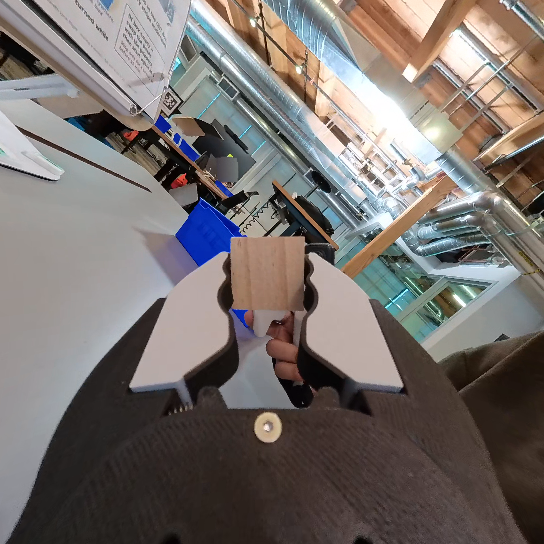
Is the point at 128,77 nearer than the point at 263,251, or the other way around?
the point at 263,251

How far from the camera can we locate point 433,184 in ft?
10.39

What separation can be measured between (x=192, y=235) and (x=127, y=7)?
1.013ft

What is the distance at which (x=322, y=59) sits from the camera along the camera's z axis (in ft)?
8.40

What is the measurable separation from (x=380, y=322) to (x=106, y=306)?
0.24 metres

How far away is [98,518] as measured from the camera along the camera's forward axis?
38 mm

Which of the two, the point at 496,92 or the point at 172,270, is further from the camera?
the point at 496,92

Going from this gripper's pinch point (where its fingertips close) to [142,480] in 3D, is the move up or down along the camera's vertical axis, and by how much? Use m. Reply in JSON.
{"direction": "down", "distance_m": 0.048}

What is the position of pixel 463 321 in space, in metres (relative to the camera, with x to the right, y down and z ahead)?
(2.257, 0.579, 2.688)

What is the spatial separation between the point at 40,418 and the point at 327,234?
6.028 ft

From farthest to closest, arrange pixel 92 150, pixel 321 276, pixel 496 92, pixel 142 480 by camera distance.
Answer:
pixel 496 92
pixel 92 150
pixel 321 276
pixel 142 480

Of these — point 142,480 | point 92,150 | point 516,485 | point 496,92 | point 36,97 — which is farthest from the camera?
point 496,92

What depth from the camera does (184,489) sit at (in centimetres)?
4.2

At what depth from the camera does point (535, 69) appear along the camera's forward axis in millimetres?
1973

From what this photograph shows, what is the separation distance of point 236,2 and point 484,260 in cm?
550.9

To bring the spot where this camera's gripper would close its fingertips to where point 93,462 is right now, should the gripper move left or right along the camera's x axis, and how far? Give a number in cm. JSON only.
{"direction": "left", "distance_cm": 3.6}

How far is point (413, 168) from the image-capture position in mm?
2756

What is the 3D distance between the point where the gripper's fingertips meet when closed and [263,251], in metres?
0.03

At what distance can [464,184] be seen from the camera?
93.41 inches

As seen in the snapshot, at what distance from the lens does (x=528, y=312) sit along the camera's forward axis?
8.468 feet

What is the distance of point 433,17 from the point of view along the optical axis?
226.3 cm

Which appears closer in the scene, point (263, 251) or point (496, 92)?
point (263, 251)

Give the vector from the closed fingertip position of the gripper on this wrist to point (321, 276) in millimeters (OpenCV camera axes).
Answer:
(24, 11, -39)

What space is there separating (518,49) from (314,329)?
3418mm

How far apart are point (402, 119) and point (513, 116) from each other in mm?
1154

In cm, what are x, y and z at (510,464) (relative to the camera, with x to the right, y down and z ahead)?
(22.9, 18.5, 21.9)

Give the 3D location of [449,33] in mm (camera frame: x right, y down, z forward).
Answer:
(1600, -2158, 2061)
